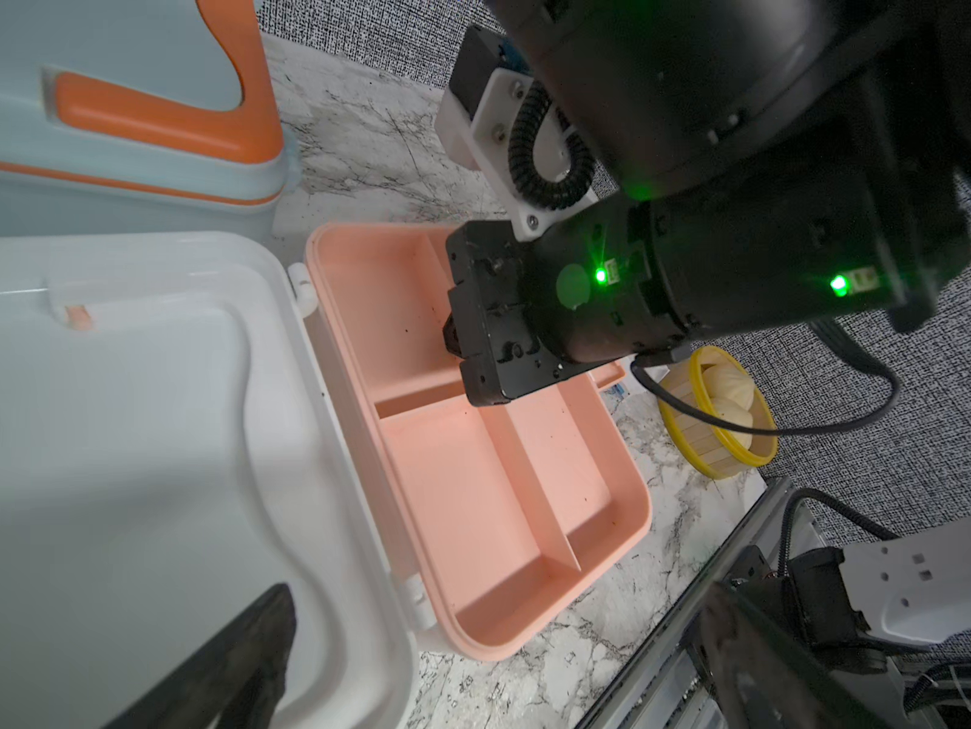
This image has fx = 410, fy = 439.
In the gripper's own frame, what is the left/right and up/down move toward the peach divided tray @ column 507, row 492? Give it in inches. Right 0.4 inches / down 3.7 inches.
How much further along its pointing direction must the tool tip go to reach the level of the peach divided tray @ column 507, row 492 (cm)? 13.8 centimeters.
